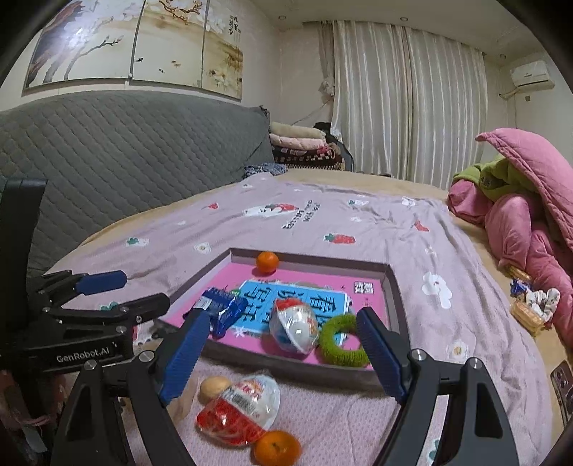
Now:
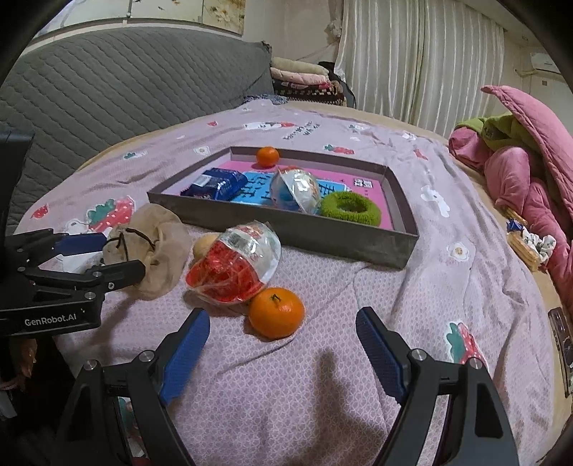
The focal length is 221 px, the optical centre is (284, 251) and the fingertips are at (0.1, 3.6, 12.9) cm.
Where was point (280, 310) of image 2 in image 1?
[280, 455]
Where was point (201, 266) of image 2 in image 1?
[210, 416]
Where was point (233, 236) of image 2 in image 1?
[235, 396]
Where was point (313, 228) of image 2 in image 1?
[310, 370]
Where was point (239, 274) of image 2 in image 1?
[244, 429]
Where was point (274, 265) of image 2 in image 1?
[274, 414]
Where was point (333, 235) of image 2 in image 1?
[330, 374]
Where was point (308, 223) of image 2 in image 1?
[306, 367]
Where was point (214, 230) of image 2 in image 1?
[218, 362]
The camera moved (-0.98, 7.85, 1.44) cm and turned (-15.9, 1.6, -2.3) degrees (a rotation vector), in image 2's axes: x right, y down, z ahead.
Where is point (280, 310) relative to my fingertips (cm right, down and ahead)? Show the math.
In image 1: (280, 455)
Lens distortion: too large to triangulate
Depth by eye ≈ 13.6 cm
Right of the camera ≈ -0.2 cm
Down from the camera ≈ 3.8 cm
Offset = (right, down, depth) - fingertips = (-0.2, 3.8, 13.6) - (0.1, 3.6, 12.9) = (-0.3, 0.2, 0.7) cm
If I closed now, would that point be between the fingertips? maybe
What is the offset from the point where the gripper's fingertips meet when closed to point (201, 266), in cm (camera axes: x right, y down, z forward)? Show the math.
In image 1: (210, 416)
Lens distortion: too large to triangulate
Depth by eye ≈ 14.7 cm
Right of the camera ≈ -5.8 cm
Down from the camera ≈ 1.1 cm
Offset = (right, down, depth) - fingertips = (-5.8, 1.1, 14.7) - (0.1, 3.6, 12.9) = (-5.9, -2.5, 1.8) cm
If I closed now, would that point be between the fingertips? no
